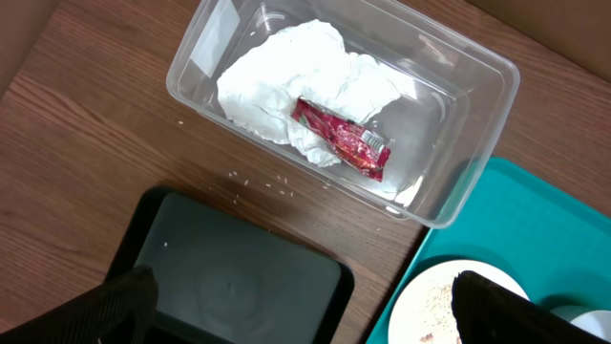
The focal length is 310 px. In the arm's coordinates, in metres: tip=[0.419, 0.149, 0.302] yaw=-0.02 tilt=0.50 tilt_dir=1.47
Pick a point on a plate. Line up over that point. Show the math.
Plate: pixel (408, 314)
Going straight down, the gripper lands at: (295, 209)
Error right in the picture ≈ 0.144 m
Error up in the picture ≈ -0.131 m
Picture right, in the arm's axes = (cos(yaw), sin(yaw)) = (cos(-0.02), sin(-0.02)) = (1.000, -0.020)
Picture up, in the arm's axes = (-sin(yaw), cos(yaw)) = (0.020, 1.000)
Move = error right * picture right + error up * picture up = 0.144 * (1.000, -0.020) + (-0.131) * (0.020, 1.000) = (0.141, -0.134) m
New position = tip + move = (0.419, 0.149) + (0.141, -0.134) = (0.560, 0.015) m
Length of the move = sqrt(0.141^2 + (-0.134)^2) = 0.195 m
Lined up before moving (within 0.02 m)? 0.195 >= 0.02, so no
